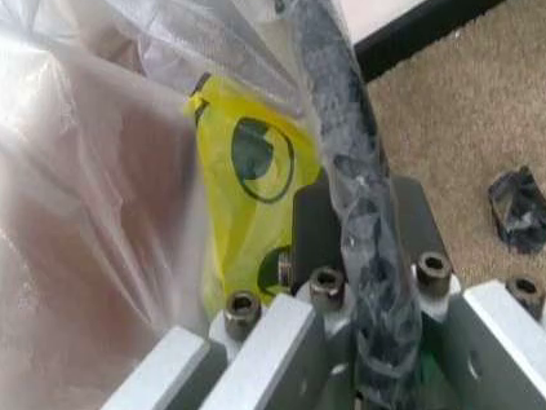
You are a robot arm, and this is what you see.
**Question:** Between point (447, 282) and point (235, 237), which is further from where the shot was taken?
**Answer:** point (235, 237)

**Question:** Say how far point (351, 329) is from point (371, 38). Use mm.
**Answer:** approximately 406 millimetres

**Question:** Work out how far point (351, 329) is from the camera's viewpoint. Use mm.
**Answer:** approximately 88 millimetres

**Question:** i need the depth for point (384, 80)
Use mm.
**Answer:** approximately 480 millimetres

